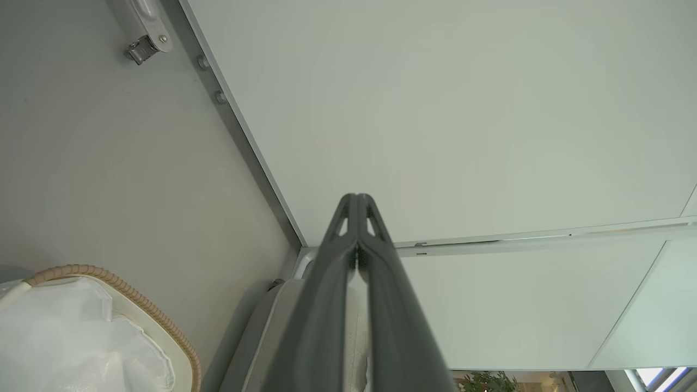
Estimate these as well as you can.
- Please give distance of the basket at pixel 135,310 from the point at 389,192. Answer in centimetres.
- 62.9 cm
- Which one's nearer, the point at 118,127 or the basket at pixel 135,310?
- the basket at pixel 135,310
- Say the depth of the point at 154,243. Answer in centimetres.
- 52.8 cm
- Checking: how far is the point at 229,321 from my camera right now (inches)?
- 26.7 in
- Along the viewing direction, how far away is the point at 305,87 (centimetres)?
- 65.2 cm
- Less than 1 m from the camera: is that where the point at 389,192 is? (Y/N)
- Y
